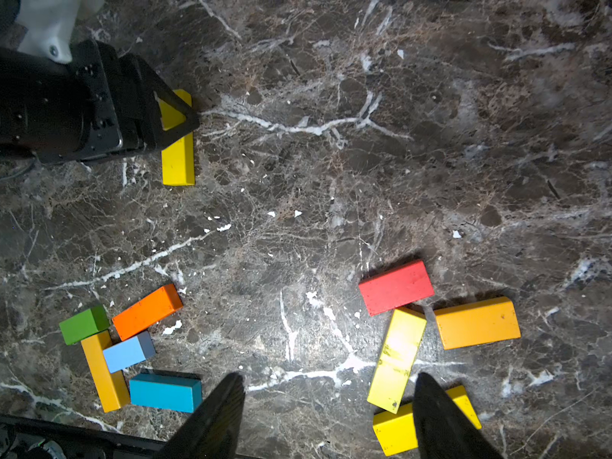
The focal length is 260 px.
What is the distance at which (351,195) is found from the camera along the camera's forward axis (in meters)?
0.244

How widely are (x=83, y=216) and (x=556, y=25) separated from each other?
1.705 feet

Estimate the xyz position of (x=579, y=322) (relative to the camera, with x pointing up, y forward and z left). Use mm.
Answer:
(-71, 192, -225)

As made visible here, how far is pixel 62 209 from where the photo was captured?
1.182ft

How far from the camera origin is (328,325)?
0.259 m

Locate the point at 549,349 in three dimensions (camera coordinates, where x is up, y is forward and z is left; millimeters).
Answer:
(-95, 200, -206)

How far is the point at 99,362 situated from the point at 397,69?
17.93 inches

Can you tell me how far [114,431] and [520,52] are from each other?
0.596 meters

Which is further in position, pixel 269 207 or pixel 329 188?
pixel 269 207

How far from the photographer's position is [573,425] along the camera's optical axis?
0.197 meters

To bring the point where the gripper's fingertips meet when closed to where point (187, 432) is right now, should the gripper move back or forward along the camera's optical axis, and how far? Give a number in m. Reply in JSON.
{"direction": "back", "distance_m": 0.027}

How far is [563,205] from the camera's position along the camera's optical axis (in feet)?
0.630

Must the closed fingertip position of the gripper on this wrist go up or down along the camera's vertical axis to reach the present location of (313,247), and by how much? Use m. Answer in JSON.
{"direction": "up", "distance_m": 0.035}

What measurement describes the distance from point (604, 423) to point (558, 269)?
0.407ft

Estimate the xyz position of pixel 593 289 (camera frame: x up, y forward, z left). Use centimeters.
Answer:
(-4.5, 18.8, -23.1)

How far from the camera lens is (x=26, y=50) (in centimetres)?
19.1

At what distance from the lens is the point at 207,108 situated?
0.938 feet

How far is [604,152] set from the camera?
18.2cm

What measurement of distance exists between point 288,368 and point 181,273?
0.158m

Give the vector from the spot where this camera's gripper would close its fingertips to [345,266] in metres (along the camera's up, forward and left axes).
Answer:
(0.019, 0.156, -0.031)

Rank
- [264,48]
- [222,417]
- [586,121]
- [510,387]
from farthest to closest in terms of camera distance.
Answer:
1. [264,48]
2. [510,387]
3. [586,121]
4. [222,417]

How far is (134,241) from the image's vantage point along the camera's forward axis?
32.8 cm

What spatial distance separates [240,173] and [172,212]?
95 millimetres

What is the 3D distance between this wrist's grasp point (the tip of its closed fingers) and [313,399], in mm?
209

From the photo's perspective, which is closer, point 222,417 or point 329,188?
point 222,417

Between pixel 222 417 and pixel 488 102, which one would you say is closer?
pixel 222 417

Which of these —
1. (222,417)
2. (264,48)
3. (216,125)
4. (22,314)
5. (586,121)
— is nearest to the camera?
(222,417)
